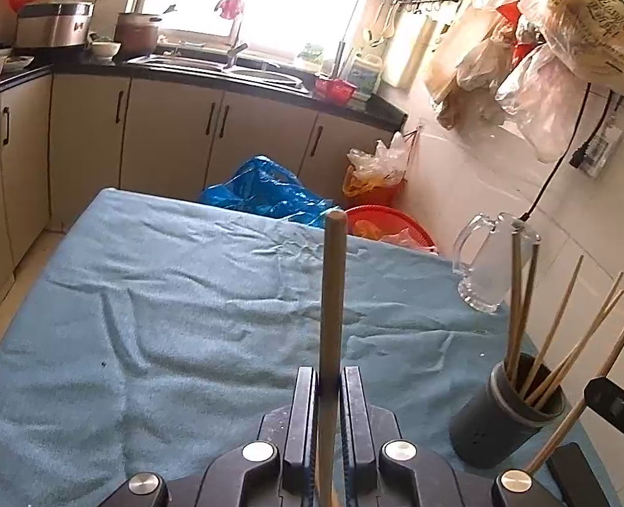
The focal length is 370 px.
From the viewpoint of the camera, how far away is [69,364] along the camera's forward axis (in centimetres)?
26.3

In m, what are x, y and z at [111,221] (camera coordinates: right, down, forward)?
(-0.270, -0.047, 0.450)

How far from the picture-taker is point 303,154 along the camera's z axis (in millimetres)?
1434

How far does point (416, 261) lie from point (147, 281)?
1.417 ft

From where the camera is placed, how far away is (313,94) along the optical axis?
1416mm

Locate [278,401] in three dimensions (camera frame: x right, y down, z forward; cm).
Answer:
(-3.0, 13.0, 31.0)

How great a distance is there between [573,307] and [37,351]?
809 mm

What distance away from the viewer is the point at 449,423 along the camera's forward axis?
1.117 feet

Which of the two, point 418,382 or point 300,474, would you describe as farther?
point 418,382

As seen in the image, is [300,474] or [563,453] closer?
[300,474]

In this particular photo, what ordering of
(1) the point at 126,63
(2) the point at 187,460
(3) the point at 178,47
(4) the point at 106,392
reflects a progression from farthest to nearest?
1. (3) the point at 178,47
2. (1) the point at 126,63
3. (4) the point at 106,392
4. (2) the point at 187,460

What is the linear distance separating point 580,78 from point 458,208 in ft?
1.692

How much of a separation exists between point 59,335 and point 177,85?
1.188 m

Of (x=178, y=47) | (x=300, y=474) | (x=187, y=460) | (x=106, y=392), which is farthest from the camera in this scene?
(x=178, y=47)

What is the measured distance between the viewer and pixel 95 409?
24.1 centimetres

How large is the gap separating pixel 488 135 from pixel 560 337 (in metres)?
0.577

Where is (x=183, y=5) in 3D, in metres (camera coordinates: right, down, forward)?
(-0.656, -1.266, 1.497)

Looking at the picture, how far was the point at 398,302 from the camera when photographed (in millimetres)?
503

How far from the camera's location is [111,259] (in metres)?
0.391

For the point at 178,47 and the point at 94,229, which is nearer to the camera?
the point at 94,229

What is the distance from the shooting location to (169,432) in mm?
250

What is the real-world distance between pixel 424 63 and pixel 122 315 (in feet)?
4.478

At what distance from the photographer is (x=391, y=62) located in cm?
154.9
